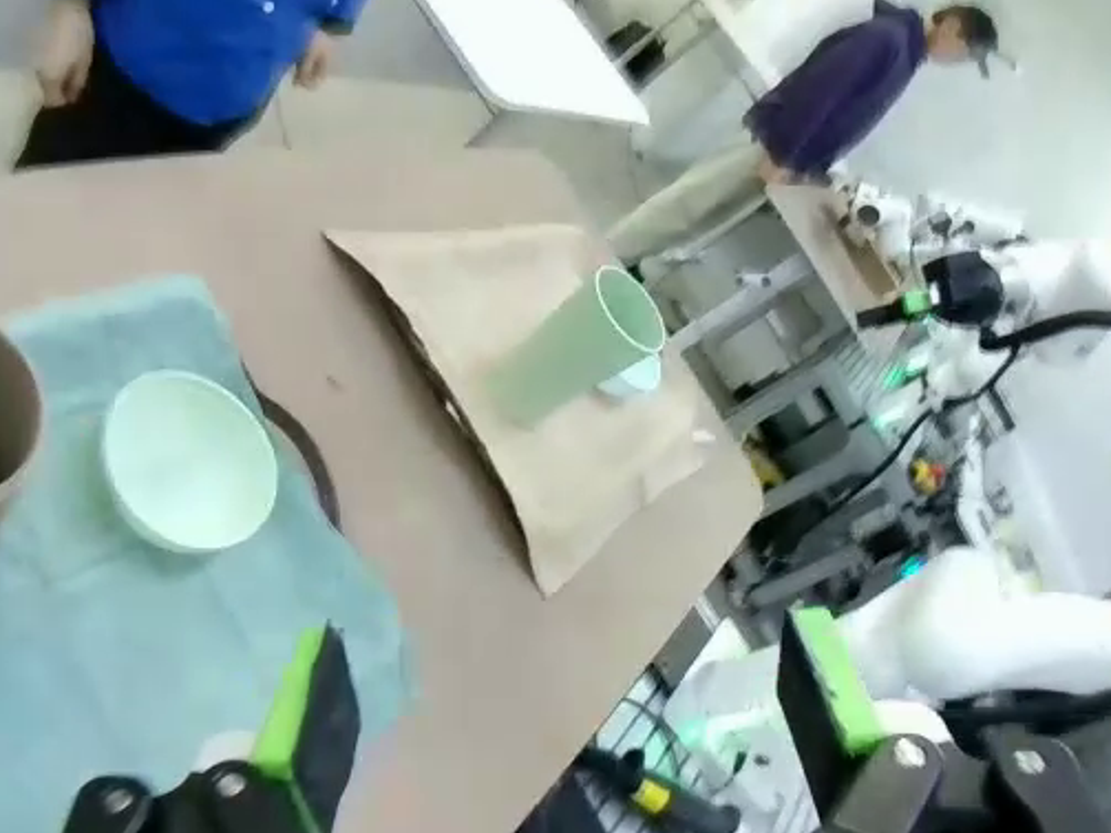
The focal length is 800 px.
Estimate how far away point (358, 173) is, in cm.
76.7
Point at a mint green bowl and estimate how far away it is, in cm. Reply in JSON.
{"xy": [186, 451], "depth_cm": 44.5}
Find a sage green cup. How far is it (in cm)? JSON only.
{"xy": [608, 325], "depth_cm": 66.2}
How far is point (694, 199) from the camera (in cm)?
334.0
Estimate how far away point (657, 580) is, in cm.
80.8
